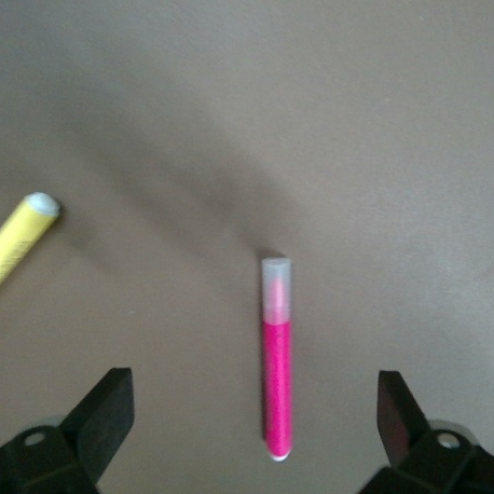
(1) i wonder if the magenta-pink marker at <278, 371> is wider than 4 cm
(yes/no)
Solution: no
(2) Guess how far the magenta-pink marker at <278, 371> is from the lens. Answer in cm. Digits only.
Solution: 24.5
